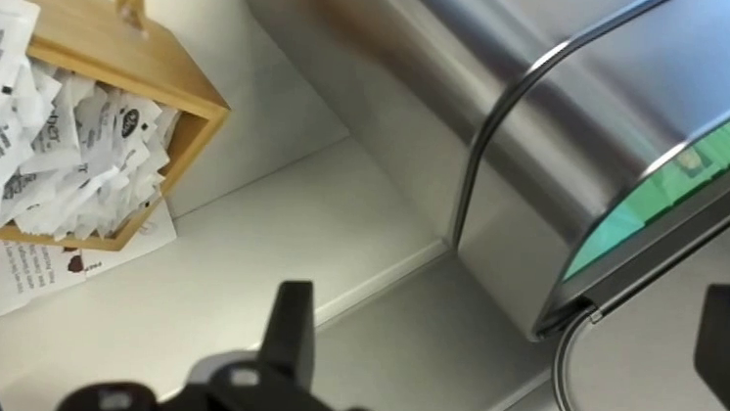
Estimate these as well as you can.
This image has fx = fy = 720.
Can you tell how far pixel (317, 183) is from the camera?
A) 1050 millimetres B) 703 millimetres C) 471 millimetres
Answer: C
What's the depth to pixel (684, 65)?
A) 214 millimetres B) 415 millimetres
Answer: A
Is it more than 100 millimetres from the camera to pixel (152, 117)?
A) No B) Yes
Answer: B
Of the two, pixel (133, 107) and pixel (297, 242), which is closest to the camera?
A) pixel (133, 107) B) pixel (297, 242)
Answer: A
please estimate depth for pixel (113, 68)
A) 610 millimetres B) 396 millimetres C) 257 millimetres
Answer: C
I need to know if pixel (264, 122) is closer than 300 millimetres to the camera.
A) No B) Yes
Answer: A
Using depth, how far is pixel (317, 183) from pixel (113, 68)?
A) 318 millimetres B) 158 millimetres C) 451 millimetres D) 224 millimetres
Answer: D
